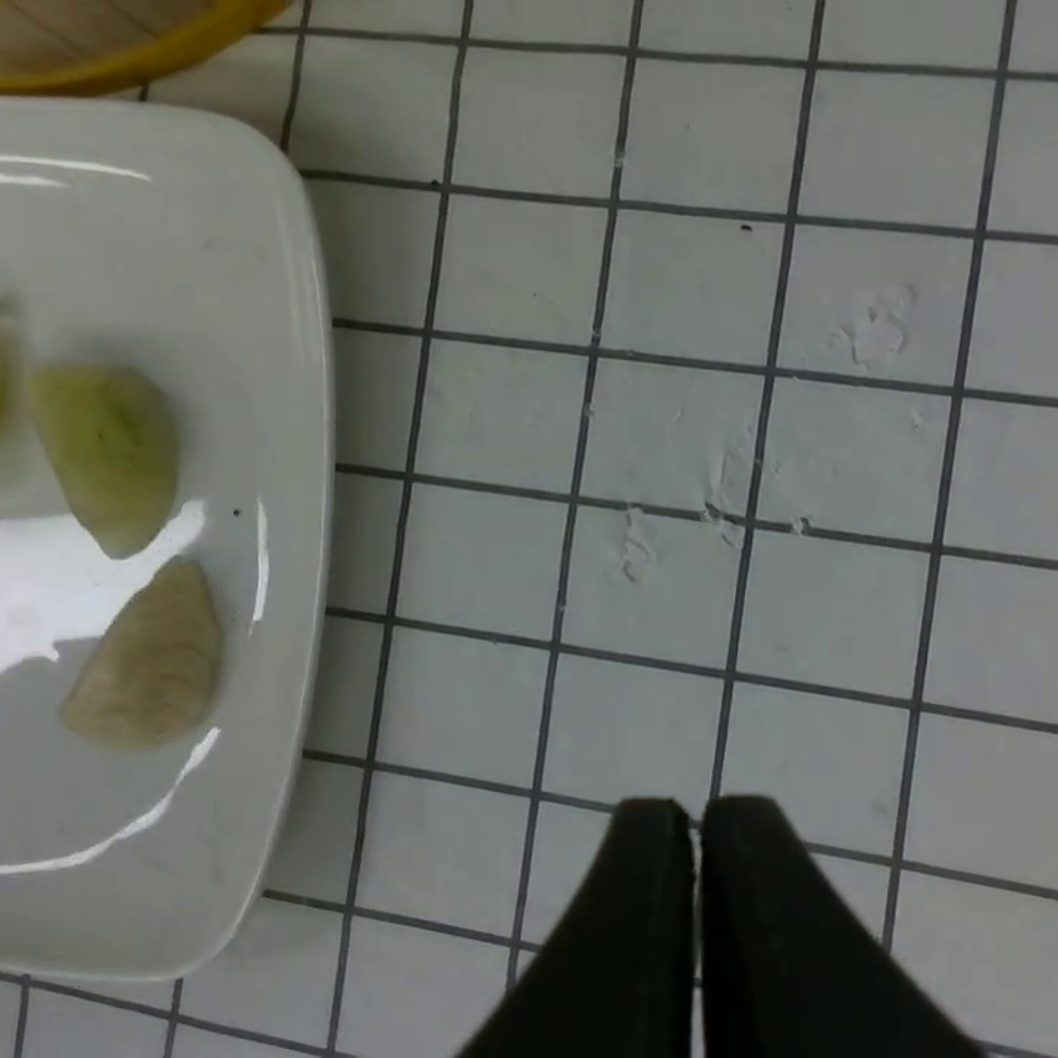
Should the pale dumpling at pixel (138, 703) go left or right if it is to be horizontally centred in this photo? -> Right.
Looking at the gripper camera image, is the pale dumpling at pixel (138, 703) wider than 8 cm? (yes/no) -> No.
